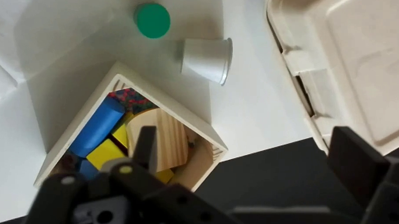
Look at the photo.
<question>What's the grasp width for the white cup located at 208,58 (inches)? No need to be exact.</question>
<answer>2 inches</answer>
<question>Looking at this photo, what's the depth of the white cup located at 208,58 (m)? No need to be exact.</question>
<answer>0.31 metres</answer>
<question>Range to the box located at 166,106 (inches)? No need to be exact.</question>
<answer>11 inches</answer>
